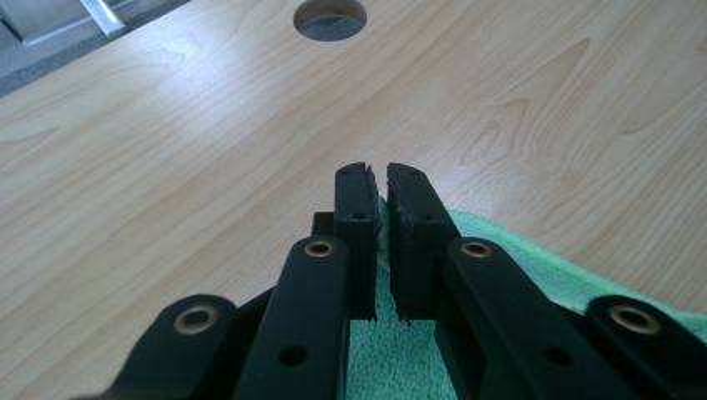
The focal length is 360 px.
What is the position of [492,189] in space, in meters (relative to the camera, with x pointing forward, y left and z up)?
(0.175, -0.067, 0.005)

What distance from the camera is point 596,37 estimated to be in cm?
22.5

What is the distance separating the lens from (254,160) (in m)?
0.19

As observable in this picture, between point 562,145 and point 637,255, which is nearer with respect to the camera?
point 637,255

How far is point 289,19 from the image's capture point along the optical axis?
0.790 feet

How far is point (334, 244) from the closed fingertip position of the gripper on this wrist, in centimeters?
3.5

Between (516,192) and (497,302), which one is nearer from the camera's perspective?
(497,302)

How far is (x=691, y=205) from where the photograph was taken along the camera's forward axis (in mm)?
169

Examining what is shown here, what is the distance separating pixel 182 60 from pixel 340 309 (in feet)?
0.72

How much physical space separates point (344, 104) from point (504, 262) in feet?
0.49

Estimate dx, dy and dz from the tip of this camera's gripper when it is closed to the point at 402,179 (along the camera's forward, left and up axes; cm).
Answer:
(0.0, -0.5, 0.8)

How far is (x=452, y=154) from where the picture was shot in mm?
185

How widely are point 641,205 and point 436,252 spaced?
0.468ft

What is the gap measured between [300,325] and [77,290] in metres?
0.15

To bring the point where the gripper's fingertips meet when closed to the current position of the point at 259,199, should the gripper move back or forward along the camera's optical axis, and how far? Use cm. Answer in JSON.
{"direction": "forward", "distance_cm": 6.4}

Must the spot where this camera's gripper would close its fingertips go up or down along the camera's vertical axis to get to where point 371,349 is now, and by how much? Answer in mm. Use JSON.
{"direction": "down", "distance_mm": 51}

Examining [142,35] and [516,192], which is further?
[142,35]

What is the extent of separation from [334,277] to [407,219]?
2.7 cm

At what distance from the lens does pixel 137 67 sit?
222mm

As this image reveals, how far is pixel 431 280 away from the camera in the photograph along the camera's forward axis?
8.8 cm

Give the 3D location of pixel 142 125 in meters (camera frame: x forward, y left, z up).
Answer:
(0.200, 0.117, 0.041)

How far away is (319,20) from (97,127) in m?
0.15

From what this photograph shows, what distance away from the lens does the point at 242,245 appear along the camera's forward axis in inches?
6.47

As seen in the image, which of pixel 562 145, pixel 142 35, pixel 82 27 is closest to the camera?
pixel 562 145

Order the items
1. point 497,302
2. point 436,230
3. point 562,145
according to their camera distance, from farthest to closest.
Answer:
point 562,145 > point 436,230 > point 497,302

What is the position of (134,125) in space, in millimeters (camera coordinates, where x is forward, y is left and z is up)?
(200, 122, 41)

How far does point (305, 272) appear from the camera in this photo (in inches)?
2.80
